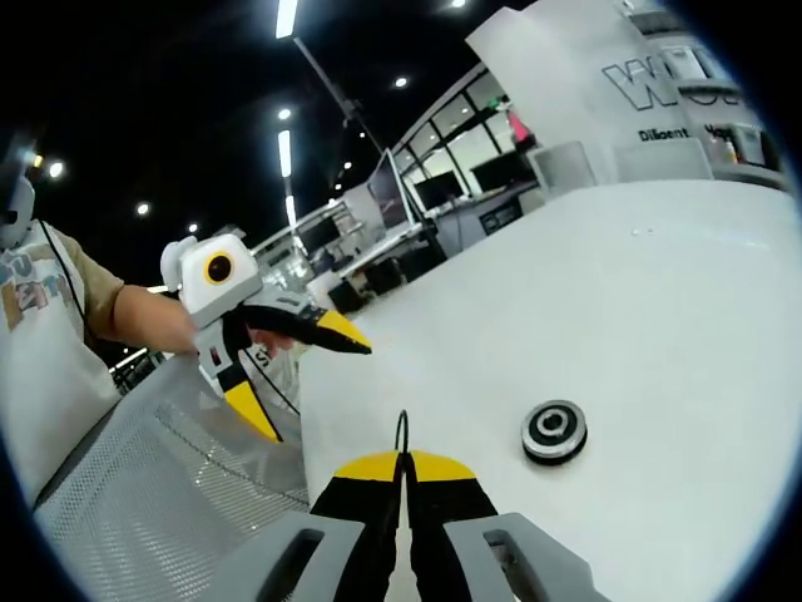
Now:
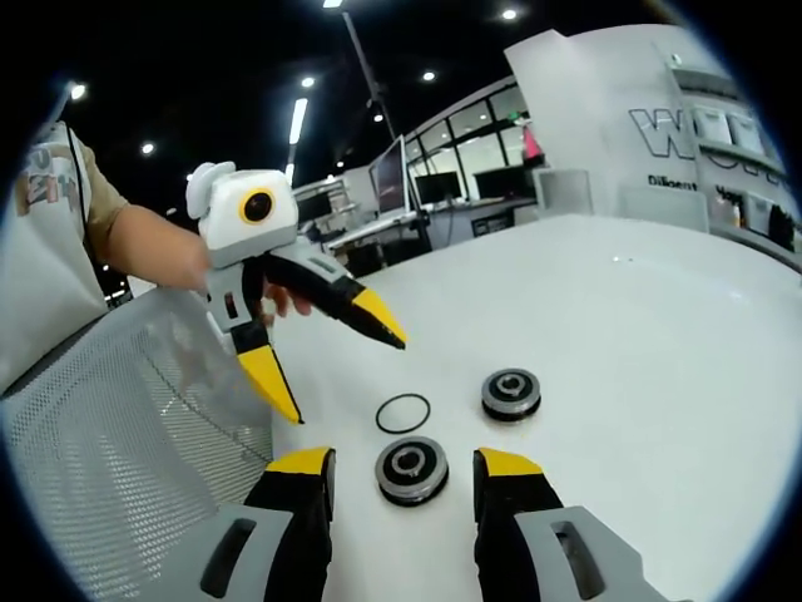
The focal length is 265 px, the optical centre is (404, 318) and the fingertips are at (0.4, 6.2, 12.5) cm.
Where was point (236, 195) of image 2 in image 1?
[198, 263]
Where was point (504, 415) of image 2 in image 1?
[549, 460]
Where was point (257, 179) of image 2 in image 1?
[213, 246]
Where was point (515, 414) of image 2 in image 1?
[561, 457]
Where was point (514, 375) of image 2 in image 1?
[555, 410]
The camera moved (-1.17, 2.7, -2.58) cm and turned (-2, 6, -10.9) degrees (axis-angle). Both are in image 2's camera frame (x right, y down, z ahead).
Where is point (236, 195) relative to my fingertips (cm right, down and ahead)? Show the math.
Match in image 1: (198, 263)
Lens distortion: significant, but it mostly cancels in the depth
Corrected for the turn = (198, 263) rotated by (2, -6, 10.9) degrees = (164, 203)
Shift in x = 164 - 236 = -72 px
Pixels from centre = 164 - 404 = -240 px
Depth = (focal length * move right - pixels from centre * move ahead) / shift = (265 * (-1.17) - (-240) * (-2.58)) / (-72) = (-310.05 - 619.2) / (-72) = -929.25 / (-72) = 12.9 cm
Right of the camera ~ -10.6 cm
Down from the camera ~ -7.7 cm
Offset = (right, down, depth) - fingertips = (-10.6, -7.7, 12.9) - (0.4, 6.2, 12.5) = (-11.0, -13.9, 0.4) cm
Between the fingers? no
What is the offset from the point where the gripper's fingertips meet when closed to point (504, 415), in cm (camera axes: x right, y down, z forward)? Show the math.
Match in image 1: (549, 460)
Lens distortion: too large to triangulate
Depth by eye ~ 15.8 cm
Right of the camera ~ 6.6 cm
Down from the camera ~ 6.4 cm
Offset = (right, down, depth) - fingertips = (6.6, 6.4, 15.8) - (0.4, 6.2, 12.5) = (6.2, 0.2, 3.3) cm
Between the fingers? no
